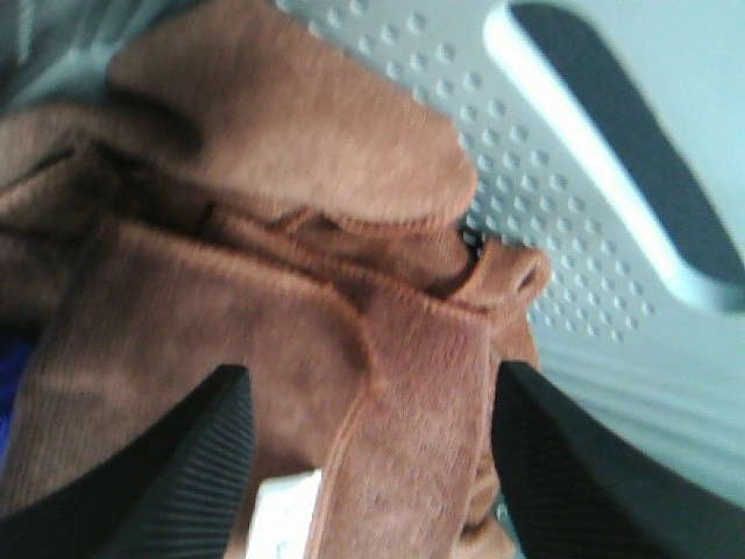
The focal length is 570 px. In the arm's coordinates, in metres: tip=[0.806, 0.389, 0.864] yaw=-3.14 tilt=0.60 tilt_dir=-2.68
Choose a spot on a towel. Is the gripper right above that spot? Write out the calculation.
Towel: pixel (292, 199)
Where the gripper would land: (298, 362)
Offset right in the image ≈ -0.001 m
Offset up in the image ≈ 0.042 m
Image right, in the arm's axes = (cos(yaw), sin(yaw)) = (cos(-3.14), sin(-3.14)) = (-1.000, -0.002)
Image up, in the arm's axes = (-sin(yaw), cos(yaw)) = (0.002, -1.000)
Move = offset right × image right + offset up × image up = -0.001 × (-1.000, -0.002) + 0.042 × (0.002, -1.000) = (0.001, -0.042) m
New position = tip + move = (0.806, 0.389) + (0.001, -0.042) = (0.807, 0.347) m
Length of the move = √(0.001² + (-0.042)²) = 0.042 m
Lined up (within 0.02 m)? 0.042 ≥ 0.02, so no
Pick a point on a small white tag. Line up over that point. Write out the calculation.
Small white tag: pixel (286, 519)
Where the gripper would land: (298, 362)
Offset right in the image ≈ -0.007 m
Offset up in the image ≈ -0.036 m
Image right, in the arm's axes = (cos(yaw), sin(yaw)) = (cos(-3.14), sin(-3.14)) = (-1.000, -0.002)
Image up, in the arm's axes = (-sin(yaw), cos(yaw)) = (0.002, -1.000)
Move = offset right × image right + offset up × image up = -0.007 × (-1.000, -0.002) + (-0.036) × (0.002, -1.000) = (0.007, 0.036) m
New position = tip + move = (0.806, 0.389) + (0.007, 0.036) = (0.813, 0.425) m
Length of the move = √(0.007² + 0.036²) = 0.037 m
Lined up before moving (within 0.02 m)? 0.037 ≥ 0.02, so no
